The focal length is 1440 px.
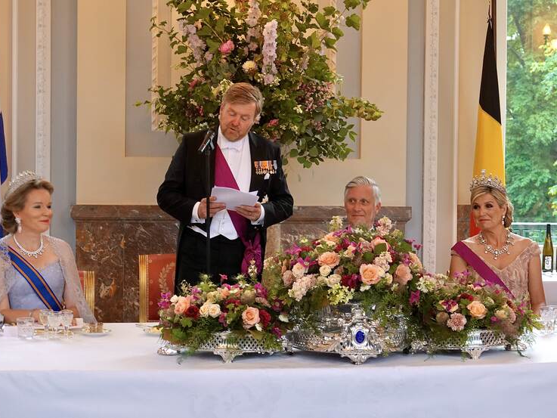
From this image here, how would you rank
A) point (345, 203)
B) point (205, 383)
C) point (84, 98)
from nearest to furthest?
1. point (205, 383)
2. point (345, 203)
3. point (84, 98)

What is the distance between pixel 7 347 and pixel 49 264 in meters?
2.01

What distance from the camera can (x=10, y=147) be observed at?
366 inches

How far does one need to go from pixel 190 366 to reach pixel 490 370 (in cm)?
89

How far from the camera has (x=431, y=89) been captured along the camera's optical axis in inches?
389

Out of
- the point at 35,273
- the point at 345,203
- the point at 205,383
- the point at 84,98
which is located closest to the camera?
the point at 205,383

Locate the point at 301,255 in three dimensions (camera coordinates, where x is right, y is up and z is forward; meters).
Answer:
(0.07, -0.14, 4.50)

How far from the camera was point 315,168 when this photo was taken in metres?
9.57

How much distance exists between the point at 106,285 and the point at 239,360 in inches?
201

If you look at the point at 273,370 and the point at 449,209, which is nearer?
the point at 273,370

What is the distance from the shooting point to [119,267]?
9339mm

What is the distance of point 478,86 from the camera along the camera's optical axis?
10.0 meters

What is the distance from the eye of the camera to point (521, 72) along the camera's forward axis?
38.3 ft

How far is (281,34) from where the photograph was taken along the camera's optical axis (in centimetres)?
733

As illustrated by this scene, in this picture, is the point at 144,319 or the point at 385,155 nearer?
the point at 144,319

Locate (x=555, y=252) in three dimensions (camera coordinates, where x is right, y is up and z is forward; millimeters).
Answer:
(1906, -297, 9939)

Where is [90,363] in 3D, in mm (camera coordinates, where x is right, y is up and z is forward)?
(-554, -454, 4235)

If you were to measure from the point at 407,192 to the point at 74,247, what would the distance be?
7.58ft

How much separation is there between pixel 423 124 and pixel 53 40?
258cm

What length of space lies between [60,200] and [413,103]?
2503 millimetres

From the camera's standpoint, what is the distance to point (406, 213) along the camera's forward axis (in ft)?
31.7

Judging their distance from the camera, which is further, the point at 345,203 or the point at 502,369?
the point at 345,203

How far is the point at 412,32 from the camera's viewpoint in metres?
9.94
